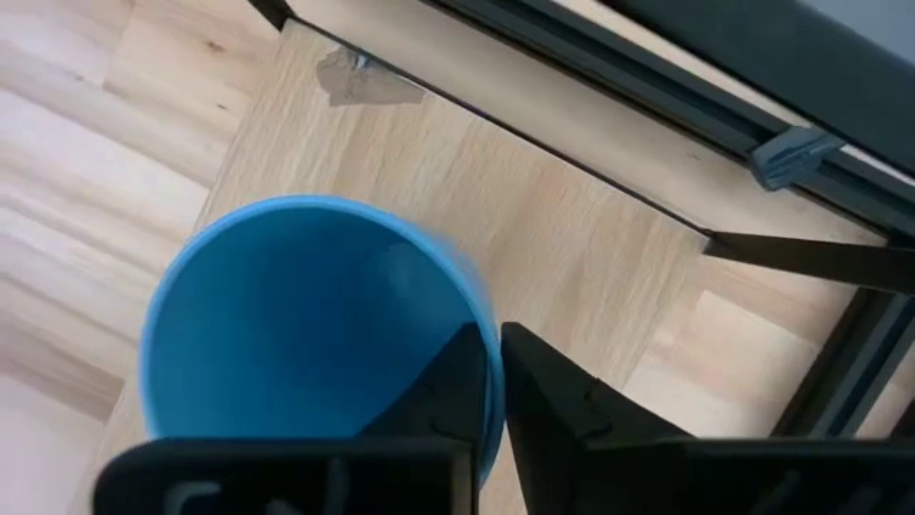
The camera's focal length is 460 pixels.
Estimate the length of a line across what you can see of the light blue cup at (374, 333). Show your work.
Physical span ≈ 6.8 cm
Opposite edges: (150, 304), (498, 349)
Apparent span = √((498 − 150)² + (349 − 304)²) = 351 px
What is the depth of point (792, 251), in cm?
14.0
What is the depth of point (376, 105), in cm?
19.5
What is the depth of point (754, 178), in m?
0.229
